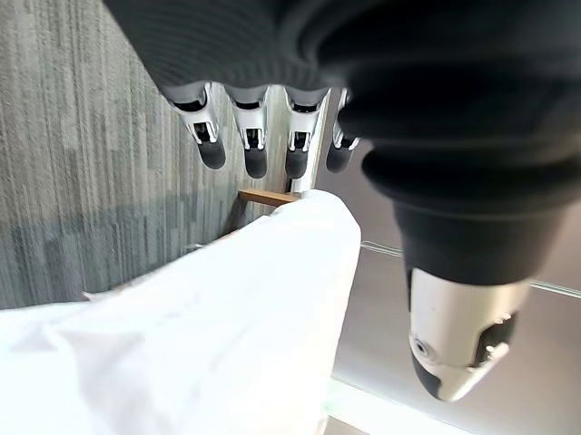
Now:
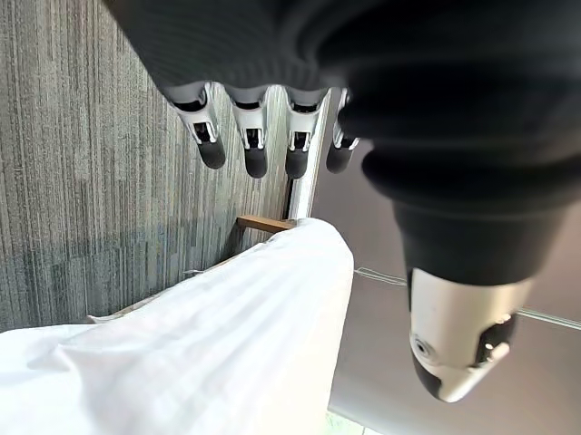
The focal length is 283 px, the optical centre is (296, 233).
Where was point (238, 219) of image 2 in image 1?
[240, 193]
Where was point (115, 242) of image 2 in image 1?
[111, 217]
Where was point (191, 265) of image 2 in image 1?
[192, 240]
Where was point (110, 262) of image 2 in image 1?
[107, 238]
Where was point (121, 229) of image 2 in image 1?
[116, 203]
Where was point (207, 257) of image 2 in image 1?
[209, 232]
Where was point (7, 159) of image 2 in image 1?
out of view
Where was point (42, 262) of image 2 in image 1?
[33, 239]
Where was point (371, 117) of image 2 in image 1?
on the gripper
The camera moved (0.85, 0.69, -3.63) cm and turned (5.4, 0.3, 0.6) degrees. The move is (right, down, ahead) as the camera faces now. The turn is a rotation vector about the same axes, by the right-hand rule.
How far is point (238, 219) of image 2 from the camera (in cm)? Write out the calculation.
Match in image 1: (240, 193)
Lens distortion: small
With the camera's turn undone = (240, 193) rotated by (-5.4, -0.3, -0.6) degrees = (239, 220)
Disparity in x = 239 - 238 = 1 px, too small to triangulate
Estimated depth ≈ 122.7 cm
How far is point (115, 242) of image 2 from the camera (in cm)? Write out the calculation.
Match in image 1: (111, 217)
Lens distortion: small
With the camera's turn undone = (111, 217) rotated by (-5.4, -0.3, -0.6) degrees = (109, 246)
Disparity in x = 109 - 115 = -6 px, too small to triangulate
Estimated depth ≈ 68.4 cm
